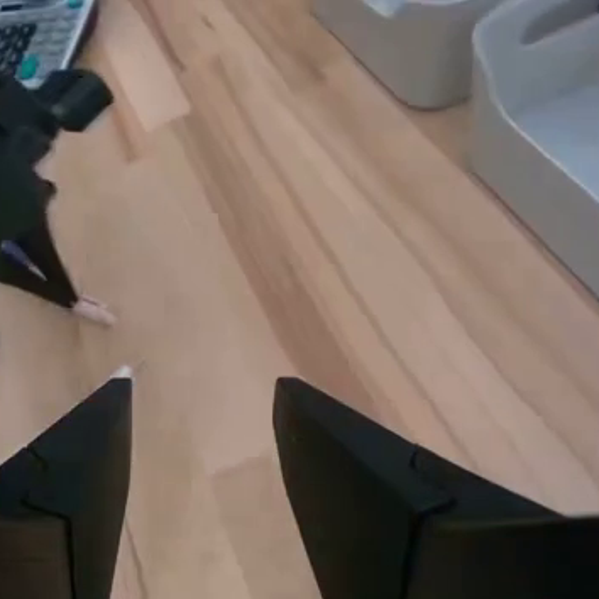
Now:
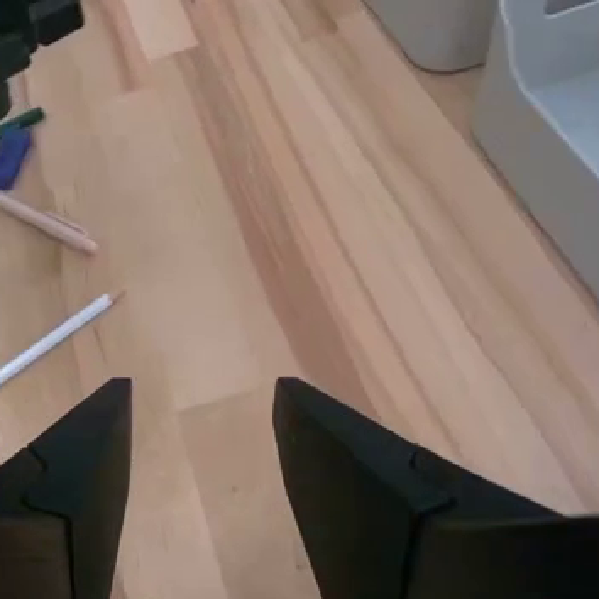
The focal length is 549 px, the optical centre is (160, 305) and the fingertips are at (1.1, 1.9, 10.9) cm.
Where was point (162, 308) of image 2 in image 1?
[182, 373]
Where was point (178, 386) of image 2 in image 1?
[205, 450]
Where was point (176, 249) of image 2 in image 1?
[191, 313]
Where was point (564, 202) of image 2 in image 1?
[569, 228]
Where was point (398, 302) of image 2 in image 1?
[413, 339]
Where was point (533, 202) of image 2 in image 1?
[539, 228]
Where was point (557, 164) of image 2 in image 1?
[555, 192]
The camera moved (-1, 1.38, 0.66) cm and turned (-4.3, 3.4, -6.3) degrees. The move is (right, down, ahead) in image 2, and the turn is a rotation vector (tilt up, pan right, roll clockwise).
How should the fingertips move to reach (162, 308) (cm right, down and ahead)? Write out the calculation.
Match in image 1: (182, 373)
Lens distortion: small
With the camera's turn undone = (182, 373) rotated by (4.3, -3.4, 6.3) degrees = (144, 332)
Shift in y = 332 − 308 = 24 px
Pixels from centre = 332 − 305 = 27 px
Depth = (focal length × move down − pixels from centre × move ahead) / shift = (549 × 1.38 − 27 × 0.66) / 24 = (757.62 − 17.82) / 24 = 739.8 / 24 = 30.8 cm
Right of the camera = (x − centre x) × depth / focal length = (162 − 160) × 30.8 / 549 = 0.1 cm
Down from the camera = (y − centre y) × depth / focal length = (308 − 305) × 30.8 / 549 = 0.2 cm
Offset = (right, down, depth) − fingertips = (0.1, 0.2, 30.8) − (1.1, 1.9, 10.9) = (-1.0, -1.7, 19.9) cm
Would closing now pinch that exact spot? no
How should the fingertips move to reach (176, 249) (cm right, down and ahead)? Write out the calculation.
Match in image 1: (191, 313)
Lens distortion: small
With the camera's turn undone = (191, 313) rotated by (4.3, -3.4, 6.3) degrees = (160, 273)
Shift in y = 273 − 249 = 24 px
Pixels from centre = 273 − 305 = -32 px
Depth = (focal length × move down − pixels from centre × move ahead) / shift = (549 × 1.38 − (-32) × 0.66) / 24 = (757.62 − (-21.12)) / 24 = 778.74 / 24 = 32.4 cm
Right of the camera = (x − centre x) × depth / focal length = (176 − 160) × 32.4 / 549 = 0.9 cm
Down from the camera = (y − centre y) × depth / focal length = (249 − 305) × 32.4 / 549 = -3.3 cm
Offset = (right, down, depth) − fingertips = (0.9, -3.3, 32.4) − (1.1, 1.9, 10.9) = (-0.2, -5.2, 21.5) cm
Would closing now pinch that exact spot? no
